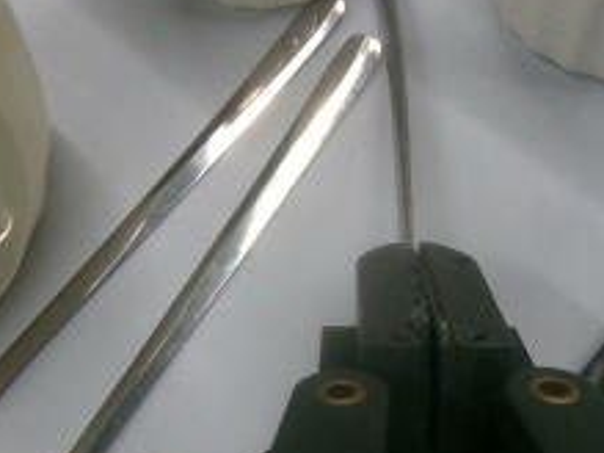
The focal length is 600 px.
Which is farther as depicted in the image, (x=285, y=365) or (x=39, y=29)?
(x=39, y=29)

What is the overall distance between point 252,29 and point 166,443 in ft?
0.342

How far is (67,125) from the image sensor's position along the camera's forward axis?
15.8cm

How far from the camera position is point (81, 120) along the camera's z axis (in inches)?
6.23

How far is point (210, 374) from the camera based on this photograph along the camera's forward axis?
12.6 cm

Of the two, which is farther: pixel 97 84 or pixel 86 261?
pixel 97 84

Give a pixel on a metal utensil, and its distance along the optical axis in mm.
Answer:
(398, 128), 142 mm

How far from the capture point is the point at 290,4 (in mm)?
157

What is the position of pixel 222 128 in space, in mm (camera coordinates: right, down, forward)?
(-19, -24, 150)

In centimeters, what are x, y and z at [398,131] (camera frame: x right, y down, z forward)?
(2.3, -2.2, 14.2)

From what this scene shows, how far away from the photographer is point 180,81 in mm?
158

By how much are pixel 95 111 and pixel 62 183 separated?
0.021 meters

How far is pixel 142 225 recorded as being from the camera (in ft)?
0.469

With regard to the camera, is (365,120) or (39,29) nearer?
(365,120)

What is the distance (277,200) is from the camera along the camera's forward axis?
140 millimetres

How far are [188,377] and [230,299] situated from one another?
0.060 feet

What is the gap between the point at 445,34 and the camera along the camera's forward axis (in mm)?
151

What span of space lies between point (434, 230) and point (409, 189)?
0.038ft
